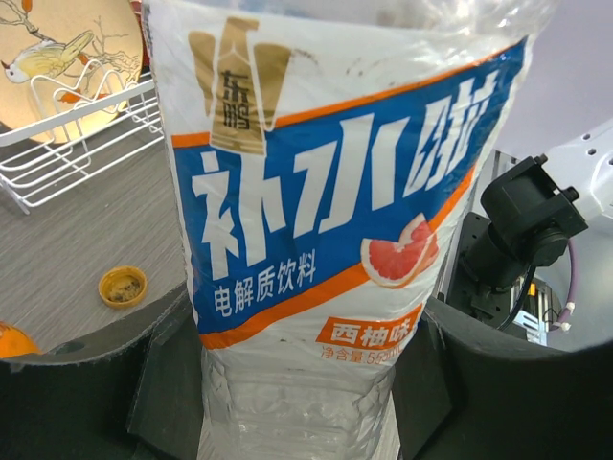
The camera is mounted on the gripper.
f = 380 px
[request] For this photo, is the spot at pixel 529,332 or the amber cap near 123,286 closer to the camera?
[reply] the amber cap near 123,286
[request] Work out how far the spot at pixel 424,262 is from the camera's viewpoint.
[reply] about 3.0 inches
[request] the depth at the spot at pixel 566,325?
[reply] about 16.7 inches
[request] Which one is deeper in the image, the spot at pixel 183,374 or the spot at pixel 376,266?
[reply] the spot at pixel 183,374
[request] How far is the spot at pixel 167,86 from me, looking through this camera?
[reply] about 2.5 inches
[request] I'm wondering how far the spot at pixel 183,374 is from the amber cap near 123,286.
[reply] about 11.3 inches
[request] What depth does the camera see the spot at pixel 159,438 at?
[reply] about 3.4 inches
